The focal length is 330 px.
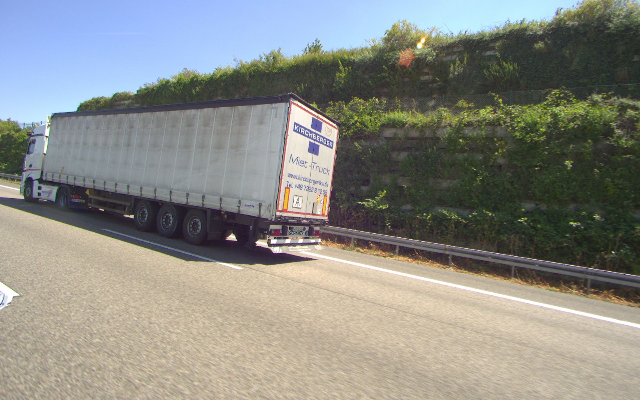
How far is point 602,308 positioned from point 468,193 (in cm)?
713

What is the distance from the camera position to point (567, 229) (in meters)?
12.4

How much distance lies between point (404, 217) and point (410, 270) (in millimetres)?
5336

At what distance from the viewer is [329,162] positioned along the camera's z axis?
8122 millimetres

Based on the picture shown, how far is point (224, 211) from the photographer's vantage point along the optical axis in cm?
880

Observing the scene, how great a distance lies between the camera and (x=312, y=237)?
26.3 ft

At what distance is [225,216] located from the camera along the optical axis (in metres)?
8.87

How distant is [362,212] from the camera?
1623 centimetres

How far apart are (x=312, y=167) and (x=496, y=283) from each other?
6.70 metres

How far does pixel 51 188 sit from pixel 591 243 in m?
21.7

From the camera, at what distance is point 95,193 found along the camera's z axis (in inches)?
524

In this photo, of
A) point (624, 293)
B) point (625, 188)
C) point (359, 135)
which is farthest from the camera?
point (625, 188)

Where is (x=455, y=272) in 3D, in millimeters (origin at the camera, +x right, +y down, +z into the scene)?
(4503, 2063, 11064)

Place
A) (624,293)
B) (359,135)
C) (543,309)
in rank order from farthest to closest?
(624,293) → (359,135) → (543,309)

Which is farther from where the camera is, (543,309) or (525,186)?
(525,186)

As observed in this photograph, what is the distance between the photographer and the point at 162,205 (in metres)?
10.2

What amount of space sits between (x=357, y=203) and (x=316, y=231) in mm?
7122

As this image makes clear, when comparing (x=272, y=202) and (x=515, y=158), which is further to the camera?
(x=515, y=158)

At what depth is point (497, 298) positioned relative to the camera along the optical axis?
7.57 metres

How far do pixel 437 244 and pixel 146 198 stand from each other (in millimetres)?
11532

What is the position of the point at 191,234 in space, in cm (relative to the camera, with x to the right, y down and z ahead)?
(-374, 70, 946)

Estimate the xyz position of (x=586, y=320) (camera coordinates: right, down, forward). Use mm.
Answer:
(5307, 2152, 6587)

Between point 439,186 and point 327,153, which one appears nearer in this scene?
point 327,153
